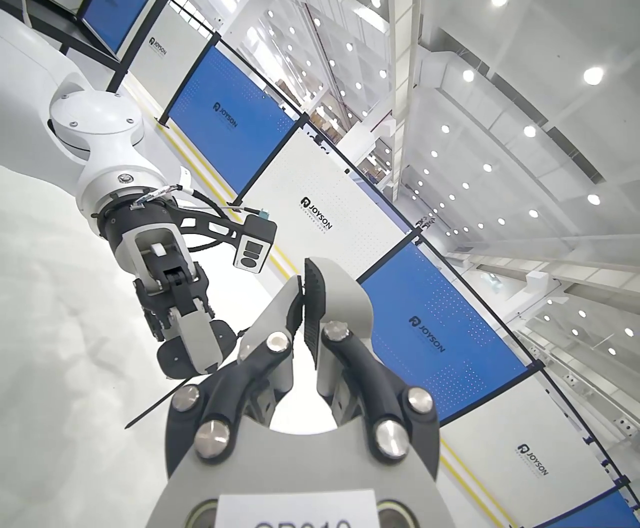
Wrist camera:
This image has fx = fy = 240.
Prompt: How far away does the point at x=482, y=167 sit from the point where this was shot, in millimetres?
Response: Roughly 4854 mm.

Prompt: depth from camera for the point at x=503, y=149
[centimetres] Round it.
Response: Approximately 416 cm.

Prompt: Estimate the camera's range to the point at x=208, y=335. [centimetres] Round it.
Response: I'd estimate 18 cm.

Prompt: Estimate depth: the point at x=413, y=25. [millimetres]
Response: 3604 mm.

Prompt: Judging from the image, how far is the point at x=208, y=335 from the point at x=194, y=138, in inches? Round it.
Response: About 89 in, straight-line.

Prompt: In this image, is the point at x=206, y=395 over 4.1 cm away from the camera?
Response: Yes

